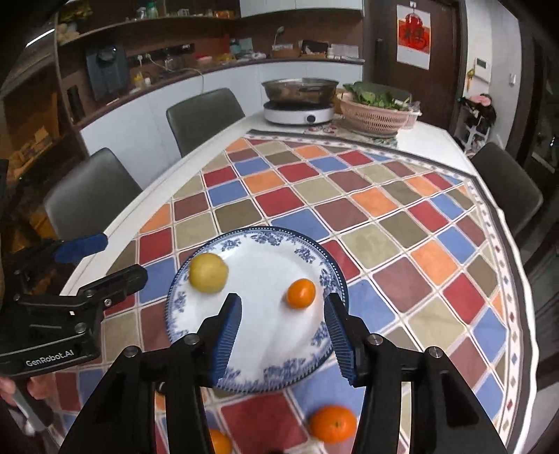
Query: depth from camera for the point at (x=170, y=123)
[meters] Round it. Use a full sentence.
Result: From the lens, the point at (x=170, y=123) is about 0.63 m away.
Query: How much distance lies between the point at (x=307, y=393) and the point at (x=201, y=141), point to point, in meters? Round it. Use a full sentence.
Result: The direct distance between the point at (x=307, y=393) and the point at (x=201, y=141) works out to 0.85 m.
Query: What's the as-the-crow-flies distance from the point at (x=253, y=403) to the point at (x=357, y=354), in meters? Round it. Use a full sentence.
Result: distance from the point at (x=253, y=403) to the point at (x=357, y=354) is roughly 0.16 m
Query: Depth reading at the point at (x=253, y=403), in meters? Round it. Use a full sentence.
Result: Judging by eye, the point at (x=253, y=403) is 0.17 m from the camera.
